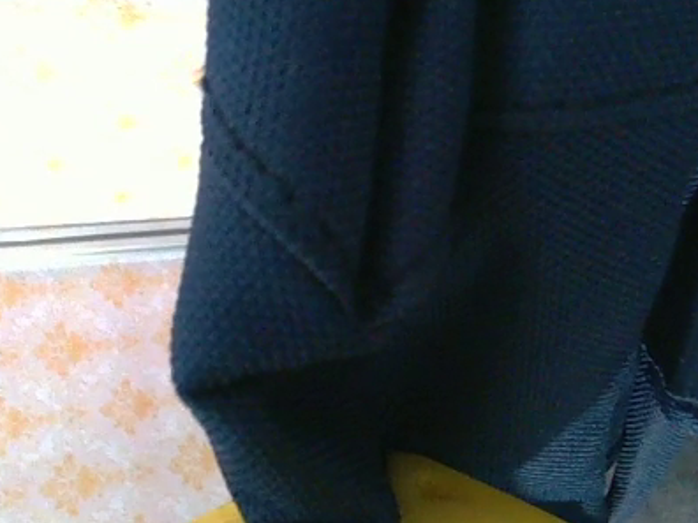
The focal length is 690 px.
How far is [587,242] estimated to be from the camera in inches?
3.17

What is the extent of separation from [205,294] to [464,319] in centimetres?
3.6

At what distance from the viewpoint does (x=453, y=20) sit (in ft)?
0.205

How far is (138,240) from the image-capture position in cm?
81.4

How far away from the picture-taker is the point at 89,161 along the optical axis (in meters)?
0.674

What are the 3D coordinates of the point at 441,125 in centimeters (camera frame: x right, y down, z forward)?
(0.9, -1.3, 6.5)

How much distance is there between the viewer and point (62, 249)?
0.782 meters

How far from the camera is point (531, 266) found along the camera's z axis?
8.2 cm

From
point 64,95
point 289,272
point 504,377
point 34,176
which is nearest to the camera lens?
point 289,272

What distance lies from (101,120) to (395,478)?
0.596 metres

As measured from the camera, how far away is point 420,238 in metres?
0.067

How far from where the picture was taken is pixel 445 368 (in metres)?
0.089

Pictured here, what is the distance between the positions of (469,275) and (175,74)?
1.776ft

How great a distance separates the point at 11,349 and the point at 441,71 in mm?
784

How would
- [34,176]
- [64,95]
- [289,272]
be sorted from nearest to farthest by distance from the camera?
1. [289,272]
2. [64,95]
3. [34,176]

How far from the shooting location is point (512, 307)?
8.5cm

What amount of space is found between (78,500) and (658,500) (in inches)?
22.86

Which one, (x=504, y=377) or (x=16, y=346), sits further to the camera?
(x=16, y=346)

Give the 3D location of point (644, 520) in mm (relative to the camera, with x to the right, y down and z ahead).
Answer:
(151, 132, 348)

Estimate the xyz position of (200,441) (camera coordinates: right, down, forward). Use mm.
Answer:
(-162, 196, 771)

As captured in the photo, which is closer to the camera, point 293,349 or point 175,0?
point 293,349
